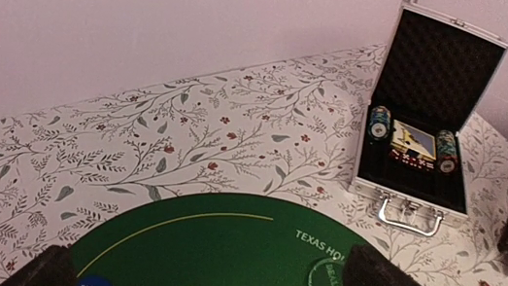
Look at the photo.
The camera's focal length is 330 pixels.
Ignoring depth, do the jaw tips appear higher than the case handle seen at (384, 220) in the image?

no

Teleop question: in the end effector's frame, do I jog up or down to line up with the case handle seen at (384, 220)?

down

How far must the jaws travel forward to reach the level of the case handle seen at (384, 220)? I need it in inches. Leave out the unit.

9.1

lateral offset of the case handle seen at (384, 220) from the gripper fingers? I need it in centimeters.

right by 24.8

